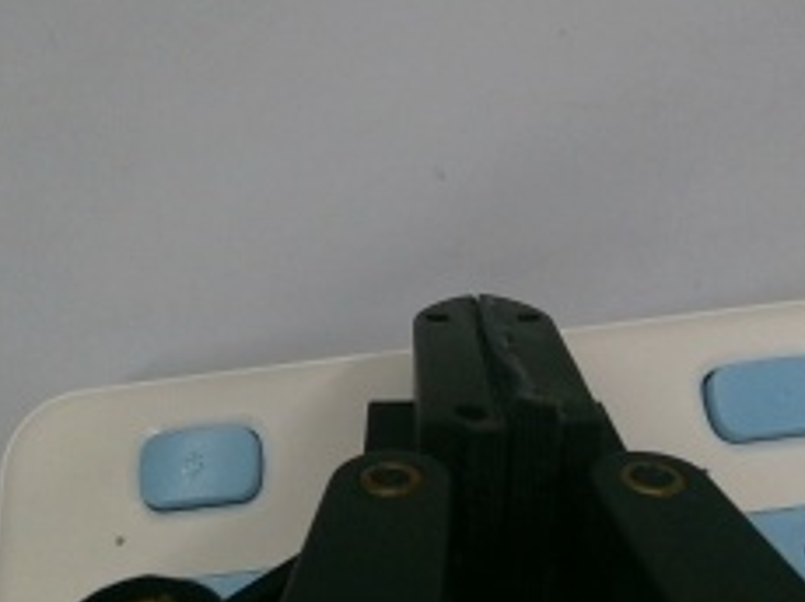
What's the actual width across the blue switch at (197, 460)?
1.2 cm.
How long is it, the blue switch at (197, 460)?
1.8 cm.
